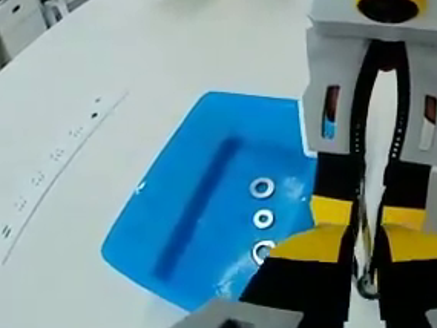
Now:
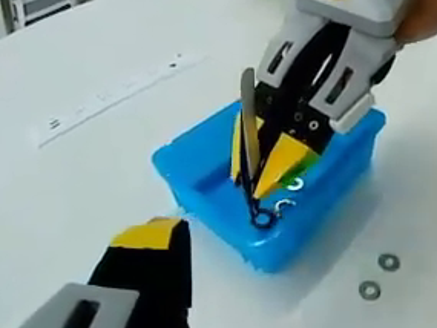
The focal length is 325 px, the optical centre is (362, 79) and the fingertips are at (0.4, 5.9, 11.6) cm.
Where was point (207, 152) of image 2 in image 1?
[153, 224]
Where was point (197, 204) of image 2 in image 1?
[165, 291]
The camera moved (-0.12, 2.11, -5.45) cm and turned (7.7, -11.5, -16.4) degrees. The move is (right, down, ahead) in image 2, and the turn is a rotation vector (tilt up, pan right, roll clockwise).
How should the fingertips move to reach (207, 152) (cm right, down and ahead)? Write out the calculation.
Same point in image 1: (153, 224)
Lens distortion: too large to triangulate
Depth by eye ~ 25.0 cm
Right of the camera ~ -13.2 cm
Down from the camera ~ 6.3 cm
From the fingertips = (right, down, depth) - fingertips = (-13.2, 6.3, 25.0) - (0.4, 5.9, 11.6) = (-13.6, 0.4, 13.4) cm
Between the fingers? no
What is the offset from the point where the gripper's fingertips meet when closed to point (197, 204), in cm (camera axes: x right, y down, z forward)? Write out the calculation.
Same point in image 1: (165, 291)
Lens distortion: too large to triangulate
Depth by eye ~ 17.6 cm
Right of the camera ~ -10.5 cm
Down from the camera ~ 8.0 cm
From the fingertips = (right, down, depth) - fingertips = (-10.5, 8.0, 17.6) - (0.4, 5.9, 11.6) = (-10.9, 2.1, 6.0) cm
Between the fingers? no
